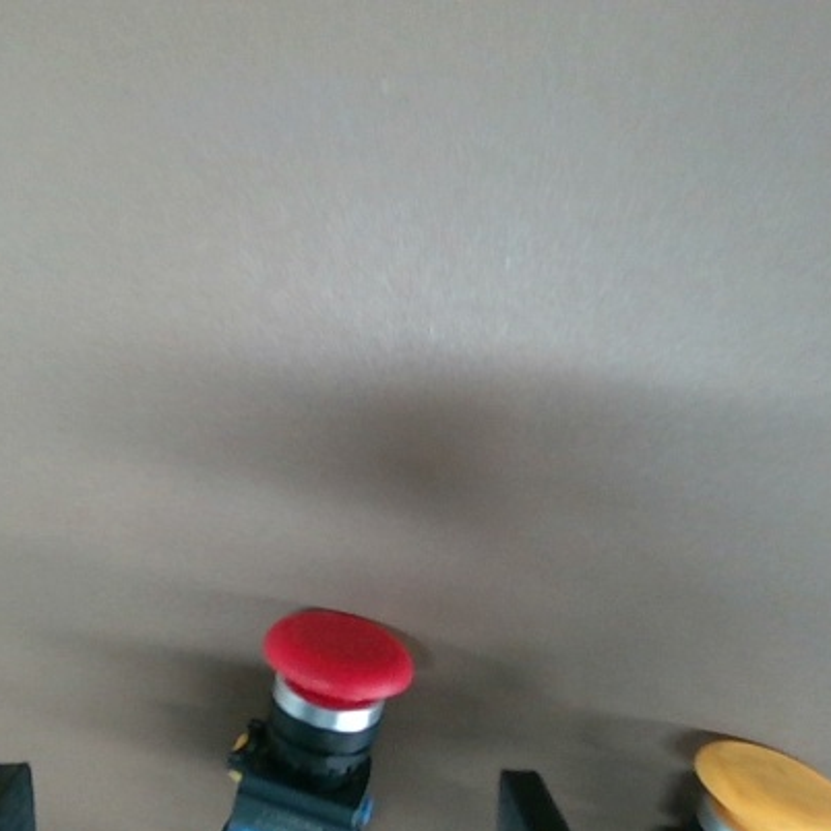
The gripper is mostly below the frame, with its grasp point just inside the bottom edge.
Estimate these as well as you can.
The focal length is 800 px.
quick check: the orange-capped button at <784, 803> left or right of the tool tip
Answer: Right
